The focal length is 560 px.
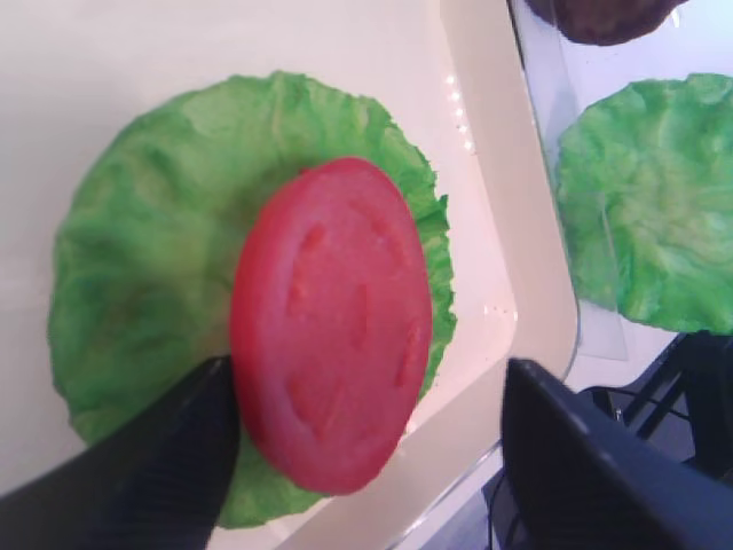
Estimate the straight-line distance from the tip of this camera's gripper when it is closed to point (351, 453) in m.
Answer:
0.019

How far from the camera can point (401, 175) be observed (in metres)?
0.172

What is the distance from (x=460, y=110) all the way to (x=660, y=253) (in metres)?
0.116

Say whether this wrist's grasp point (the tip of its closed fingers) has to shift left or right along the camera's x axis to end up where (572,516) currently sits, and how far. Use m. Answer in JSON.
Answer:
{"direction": "right", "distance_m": 0.030}

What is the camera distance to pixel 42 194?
134 mm

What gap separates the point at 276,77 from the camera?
0.475 feet

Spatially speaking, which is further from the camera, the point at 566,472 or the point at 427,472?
the point at 427,472

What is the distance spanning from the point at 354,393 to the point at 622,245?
187mm

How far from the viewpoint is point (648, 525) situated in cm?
6.3

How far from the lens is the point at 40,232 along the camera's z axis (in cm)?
13.4

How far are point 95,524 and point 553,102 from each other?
24.9 centimetres

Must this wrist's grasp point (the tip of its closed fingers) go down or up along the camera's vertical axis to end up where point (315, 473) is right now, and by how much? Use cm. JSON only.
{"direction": "down", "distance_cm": 1.9}

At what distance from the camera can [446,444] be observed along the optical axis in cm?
20.7

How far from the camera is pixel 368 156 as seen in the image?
0.542 ft

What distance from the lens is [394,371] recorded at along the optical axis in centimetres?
13.8

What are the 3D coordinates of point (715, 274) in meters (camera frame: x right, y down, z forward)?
(0.151, 0.011, 0.245)

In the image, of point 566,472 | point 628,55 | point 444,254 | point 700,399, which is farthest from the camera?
point 700,399

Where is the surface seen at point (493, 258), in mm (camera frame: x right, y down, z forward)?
(53, 4, 239)

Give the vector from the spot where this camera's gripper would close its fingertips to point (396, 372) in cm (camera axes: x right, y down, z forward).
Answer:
(0.6, 0.2, 1.7)

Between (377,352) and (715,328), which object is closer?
(377,352)

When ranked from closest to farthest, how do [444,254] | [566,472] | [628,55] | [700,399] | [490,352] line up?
[566,472]
[444,254]
[490,352]
[628,55]
[700,399]

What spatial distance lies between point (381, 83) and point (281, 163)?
66 millimetres

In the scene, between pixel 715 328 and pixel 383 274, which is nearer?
pixel 383 274

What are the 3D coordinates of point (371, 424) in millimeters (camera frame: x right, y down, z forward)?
(1, 41, 131)

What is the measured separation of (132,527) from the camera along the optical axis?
0.071 m

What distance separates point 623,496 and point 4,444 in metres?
0.132

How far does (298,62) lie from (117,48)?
0.053 meters
